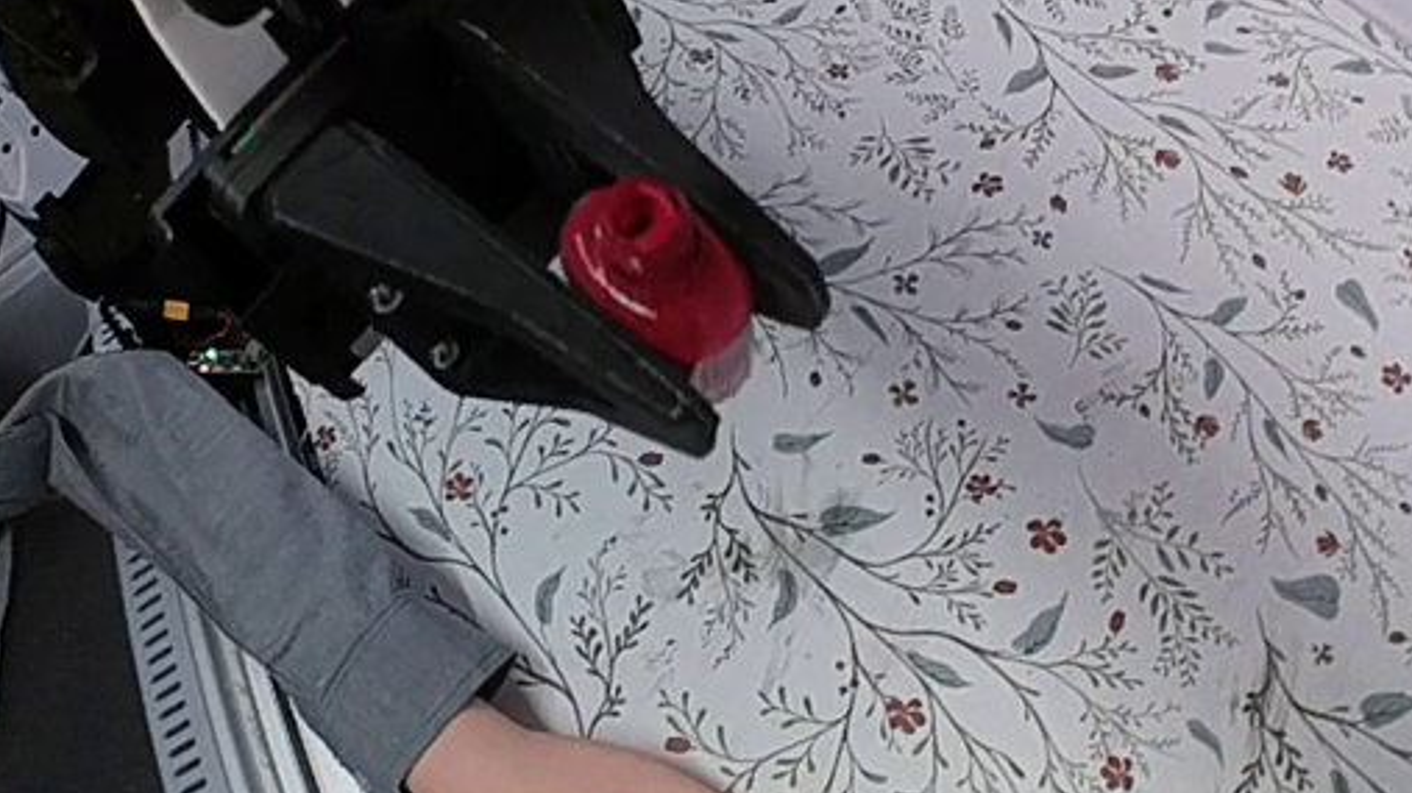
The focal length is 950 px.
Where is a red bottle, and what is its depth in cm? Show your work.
Location: (639, 249)
Edge pixels: (583, 201), (750, 345)
Size in the image = √((750 − 583)² + (345 − 201)²) = 221 px
Actual size ≈ 3.2 cm
Depth = focal length × actual size / size in the image = 950 × 3.2 / 221 = 13.8 cm
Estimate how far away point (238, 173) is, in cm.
14.8
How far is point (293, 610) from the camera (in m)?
0.376
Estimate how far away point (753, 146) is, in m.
0.531
